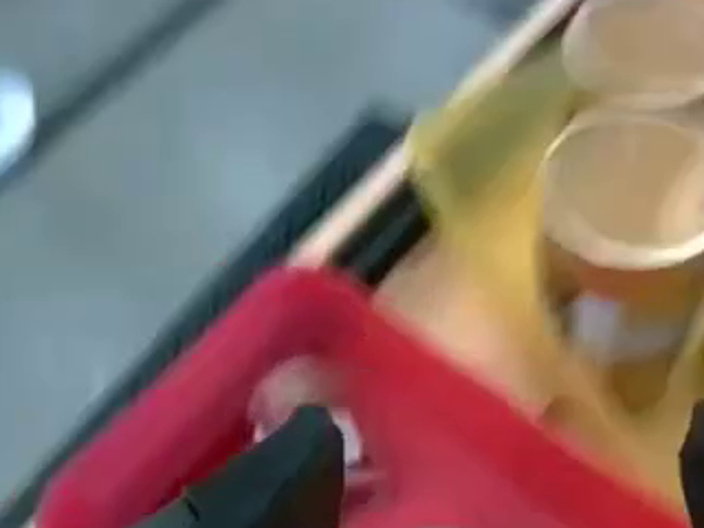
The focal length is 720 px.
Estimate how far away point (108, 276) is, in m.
1.42
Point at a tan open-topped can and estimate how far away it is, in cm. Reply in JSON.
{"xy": [645, 174], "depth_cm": 20.9}
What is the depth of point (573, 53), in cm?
23.4
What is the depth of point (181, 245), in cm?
143.7
